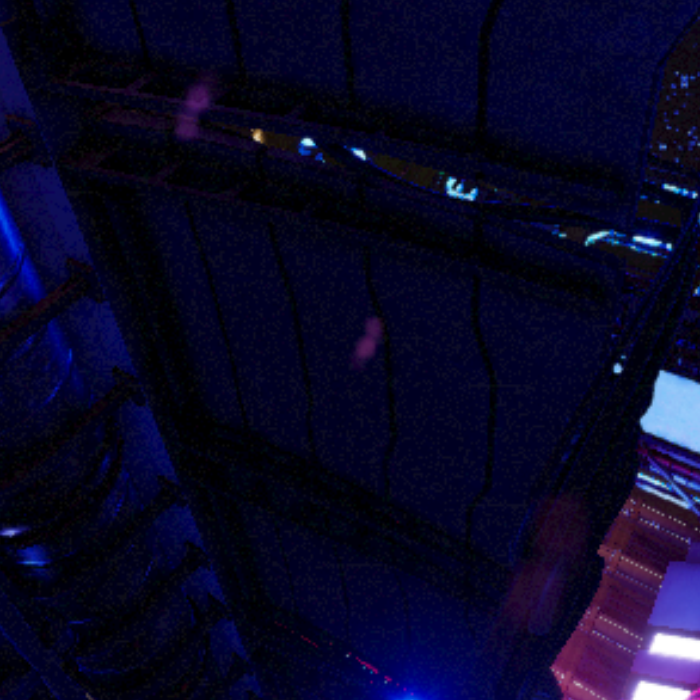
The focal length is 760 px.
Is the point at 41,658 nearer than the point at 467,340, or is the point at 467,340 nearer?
the point at 467,340

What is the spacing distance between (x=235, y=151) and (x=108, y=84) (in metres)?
1.16

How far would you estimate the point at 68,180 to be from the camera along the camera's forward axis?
601 centimetres

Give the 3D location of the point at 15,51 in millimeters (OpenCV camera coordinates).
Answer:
(-2438, -2172, 5138)

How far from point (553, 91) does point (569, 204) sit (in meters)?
0.66

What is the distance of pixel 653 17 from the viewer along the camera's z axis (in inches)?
126

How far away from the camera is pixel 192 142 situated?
5549 millimetres

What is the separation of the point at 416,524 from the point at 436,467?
1075mm

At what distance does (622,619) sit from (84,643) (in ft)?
170

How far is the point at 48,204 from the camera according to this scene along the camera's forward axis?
20.8 feet

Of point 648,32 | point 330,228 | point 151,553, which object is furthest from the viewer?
point 151,553

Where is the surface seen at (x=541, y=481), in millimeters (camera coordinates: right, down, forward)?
(656, 436, 2834)

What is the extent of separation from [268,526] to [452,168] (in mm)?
6569

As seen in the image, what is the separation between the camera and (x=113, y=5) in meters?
4.92

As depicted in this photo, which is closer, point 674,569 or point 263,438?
point 263,438

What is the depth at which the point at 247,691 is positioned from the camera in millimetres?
14215

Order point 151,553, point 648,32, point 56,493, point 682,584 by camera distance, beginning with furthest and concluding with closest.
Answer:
point 682,584 → point 151,553 → point 56,493 → point 648,32

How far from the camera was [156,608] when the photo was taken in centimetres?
1013

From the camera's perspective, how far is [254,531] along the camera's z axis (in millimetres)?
10217

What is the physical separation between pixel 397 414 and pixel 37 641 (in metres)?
4.69

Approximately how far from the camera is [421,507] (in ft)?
24.5

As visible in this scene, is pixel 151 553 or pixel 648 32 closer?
pixel 648 32

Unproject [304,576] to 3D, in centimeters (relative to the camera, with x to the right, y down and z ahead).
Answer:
(-64, 287, 1047)
